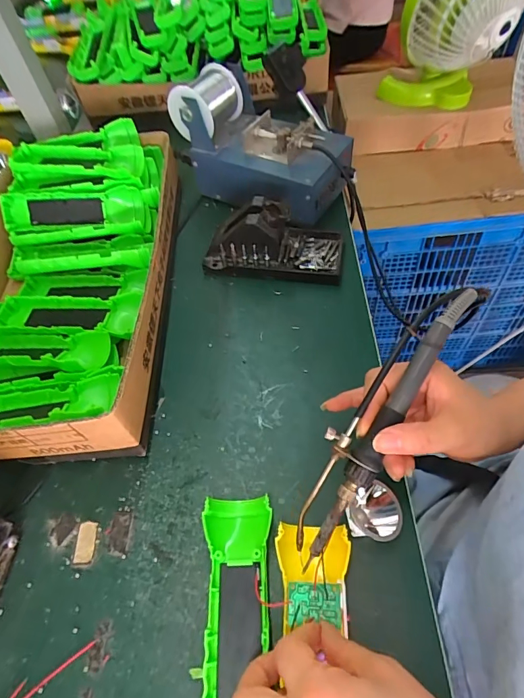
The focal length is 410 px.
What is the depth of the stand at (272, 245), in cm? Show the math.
Edge pixels: (211, 240), (342, 252)
True size ≈ 15.2 cm
Size in the image = √((342 − 211)² + (252 − 240)²) = 132 px
Distance = focal length × true size / size in the image = 410 × 15.2 / 132 = 47.2 cm
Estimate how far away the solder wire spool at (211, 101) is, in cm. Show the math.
Edge pixels: (173, 125), (238, 82)
True size ≈ 9.6 cm
Size in the image = √((238 − 173)² + (125 − 82)²) = 78 px
Distance = focal length × true size / size in the image = 410 × 9.6 / 78 = 50.5 cm
